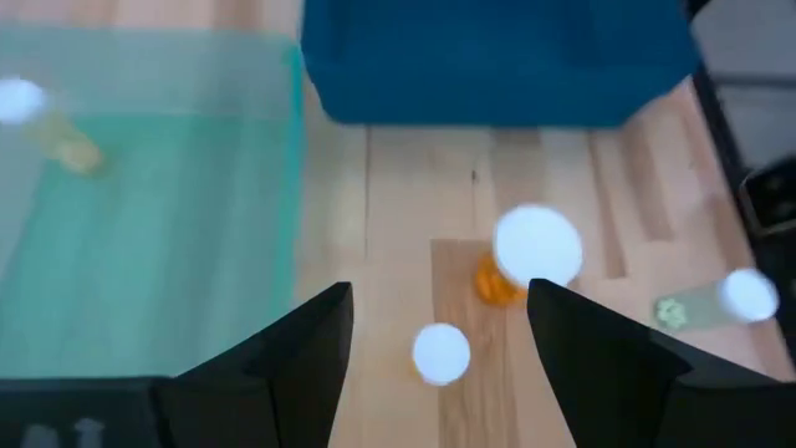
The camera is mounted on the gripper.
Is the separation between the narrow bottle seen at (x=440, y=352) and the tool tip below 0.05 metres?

No.

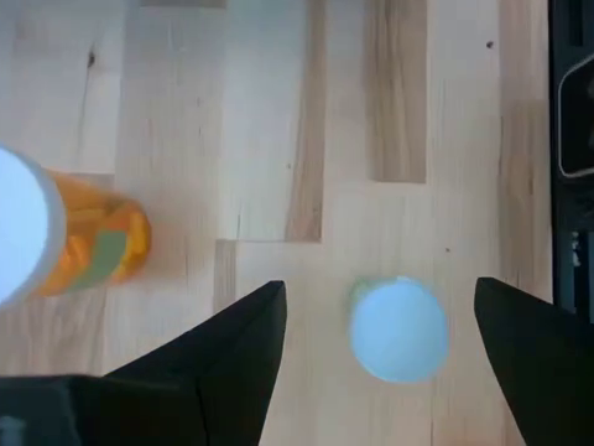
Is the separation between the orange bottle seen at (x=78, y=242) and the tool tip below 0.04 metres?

No.

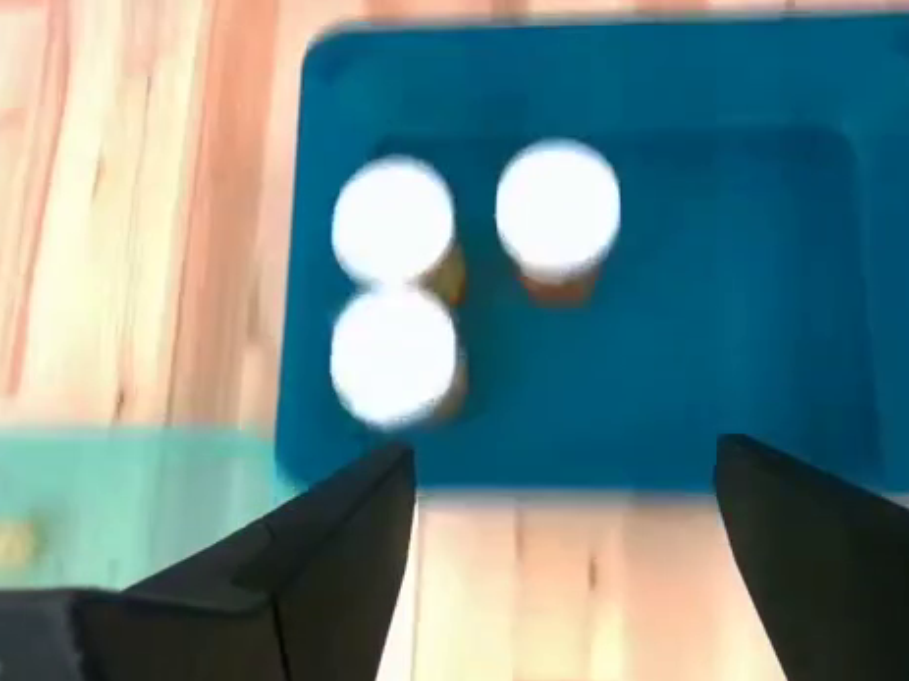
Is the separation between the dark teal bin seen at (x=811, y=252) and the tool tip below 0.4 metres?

Yes.

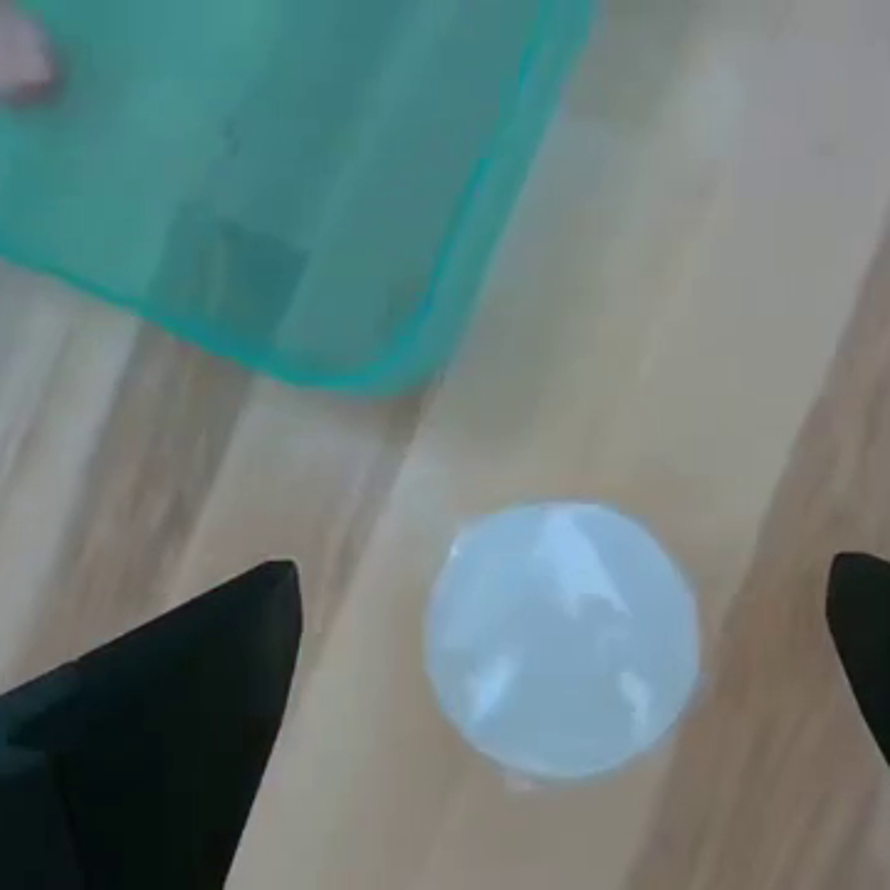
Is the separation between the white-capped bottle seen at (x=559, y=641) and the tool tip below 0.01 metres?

No.

